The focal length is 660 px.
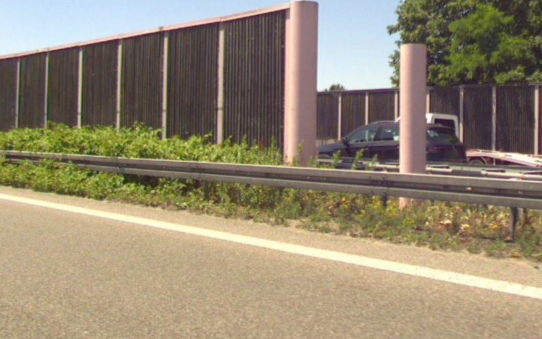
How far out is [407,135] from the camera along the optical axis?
9822 mm

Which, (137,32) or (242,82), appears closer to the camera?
(242,82)

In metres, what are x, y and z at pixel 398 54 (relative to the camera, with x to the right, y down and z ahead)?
(1.93, -1.70, 9.84)

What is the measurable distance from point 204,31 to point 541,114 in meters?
19.0

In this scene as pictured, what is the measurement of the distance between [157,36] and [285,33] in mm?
4229

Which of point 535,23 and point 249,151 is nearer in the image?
point 249,151

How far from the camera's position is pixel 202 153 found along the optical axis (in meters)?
12.4

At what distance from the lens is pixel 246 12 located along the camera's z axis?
41.9ft

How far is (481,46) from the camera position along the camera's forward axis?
2956 centimetres

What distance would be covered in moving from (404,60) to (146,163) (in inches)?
205

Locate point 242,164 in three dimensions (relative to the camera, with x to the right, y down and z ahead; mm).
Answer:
(-423, -88, 10528)

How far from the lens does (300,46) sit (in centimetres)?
1159

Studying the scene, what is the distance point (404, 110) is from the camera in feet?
32.2

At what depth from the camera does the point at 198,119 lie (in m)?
14.1

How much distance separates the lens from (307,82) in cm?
1160

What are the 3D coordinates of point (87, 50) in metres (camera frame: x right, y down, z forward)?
(-4.67, -3.02, 17.66)

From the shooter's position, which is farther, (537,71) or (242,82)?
(537,71)

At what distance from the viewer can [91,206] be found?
12.0 m

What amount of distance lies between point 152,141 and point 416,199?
6594 millimetres

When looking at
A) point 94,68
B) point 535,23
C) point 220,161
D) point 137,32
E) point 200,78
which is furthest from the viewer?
point 535,23

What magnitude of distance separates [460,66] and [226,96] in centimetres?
1910

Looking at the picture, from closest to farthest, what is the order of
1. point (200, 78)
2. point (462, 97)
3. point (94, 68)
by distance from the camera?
1. point (200, 78)
2. point (94, 68)
3. point (462, 97)

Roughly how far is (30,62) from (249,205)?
38.3 ft
